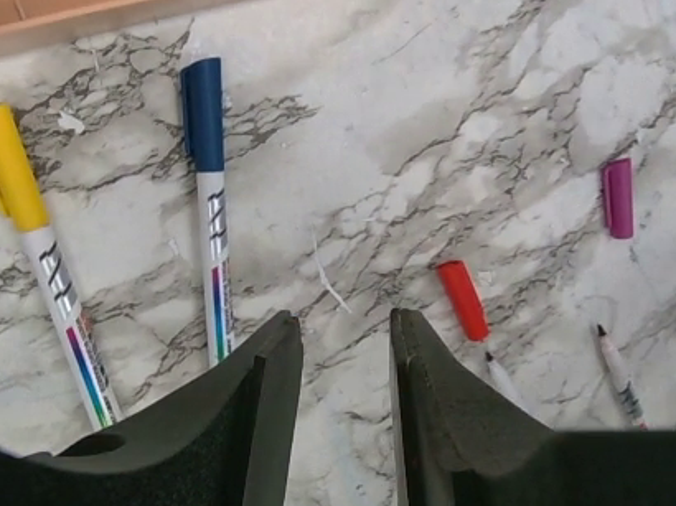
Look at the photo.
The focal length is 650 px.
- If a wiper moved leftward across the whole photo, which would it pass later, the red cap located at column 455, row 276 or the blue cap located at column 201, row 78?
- the blue cap
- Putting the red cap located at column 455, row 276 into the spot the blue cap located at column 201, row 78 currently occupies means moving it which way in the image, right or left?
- left
